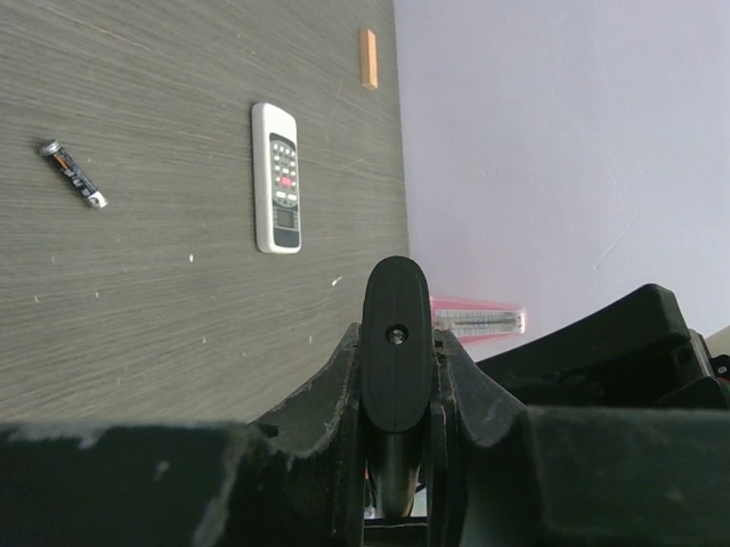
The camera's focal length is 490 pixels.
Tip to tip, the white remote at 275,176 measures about 13.4 cm.
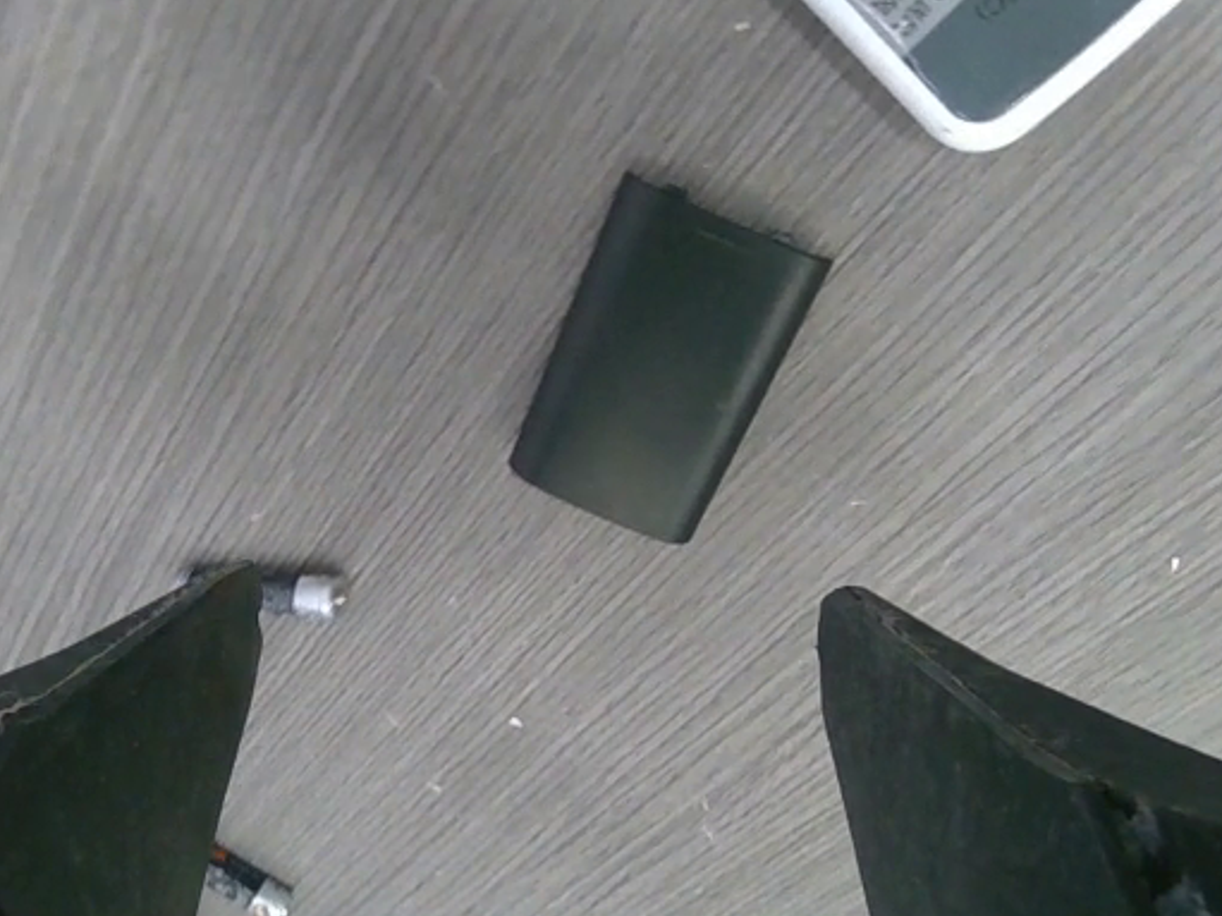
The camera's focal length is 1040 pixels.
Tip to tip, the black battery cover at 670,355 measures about 6.0 cm.
